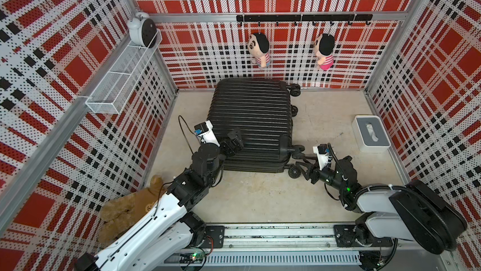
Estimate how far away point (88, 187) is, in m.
0.66
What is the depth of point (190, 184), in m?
0.54
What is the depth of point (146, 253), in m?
0.52
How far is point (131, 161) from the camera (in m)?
0.88
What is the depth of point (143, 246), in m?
0.45
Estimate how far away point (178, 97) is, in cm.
121.7
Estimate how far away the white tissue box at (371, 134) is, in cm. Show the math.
Endpoints: (364, 115), (378, 153)
Real size: about 19.6 cm
Apparent size = sqrt((378 - 364)^2 + (153 - 115)^2) = 40 px
Focal length: about 200 px
Distance from the camera = focal length * real size / apparent size = 200 * 19.6 / 40 = 98.0 cm
